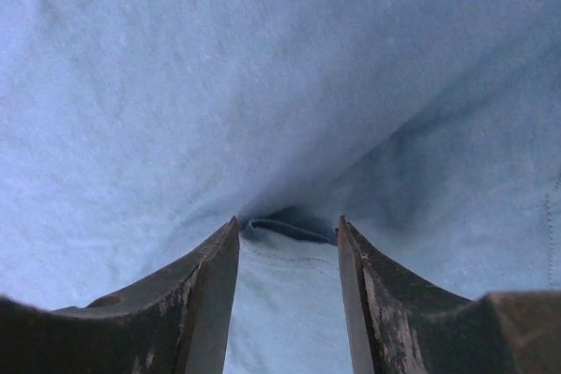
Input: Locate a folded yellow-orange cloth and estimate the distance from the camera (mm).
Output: no folded yellow-orange cloth visible
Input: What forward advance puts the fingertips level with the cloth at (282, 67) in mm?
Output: approx. 41 mm
